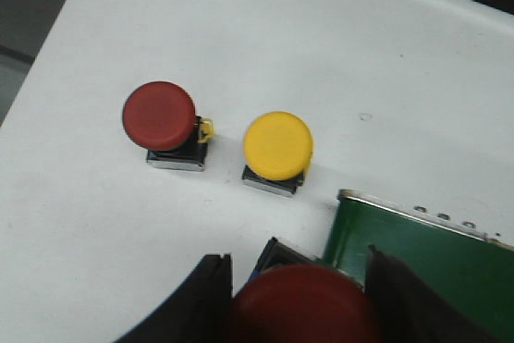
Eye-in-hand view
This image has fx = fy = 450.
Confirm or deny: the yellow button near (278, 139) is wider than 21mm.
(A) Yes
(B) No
A
